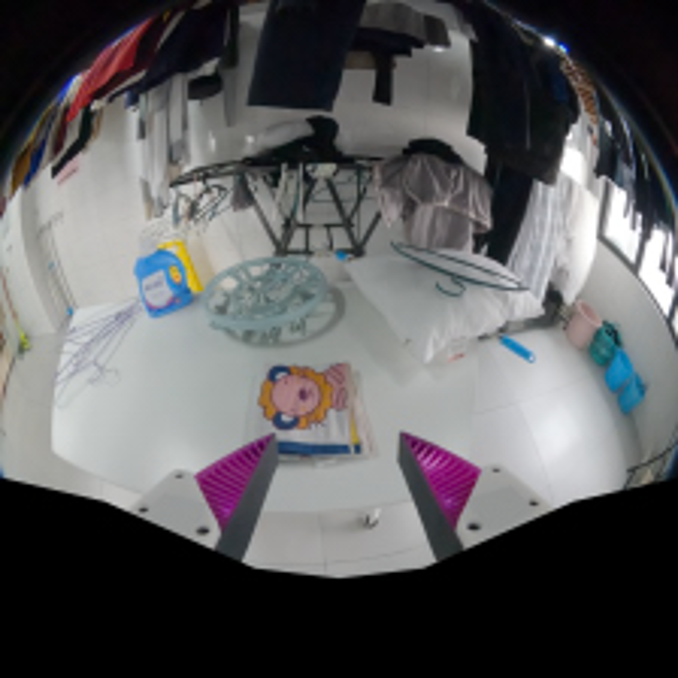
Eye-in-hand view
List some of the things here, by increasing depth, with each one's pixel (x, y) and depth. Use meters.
white pillow: [428, 322]; 0.495 m
blue detergent bottle: [161, 276]; 0.584 m
blue brush: [513, 346]; 0.599 m
round plastic drying rack: [264, 295]; 0.661 m
black metal rack: [246, 171]; 0.945 m
gray shirt: [440, 204]; 0.970 m

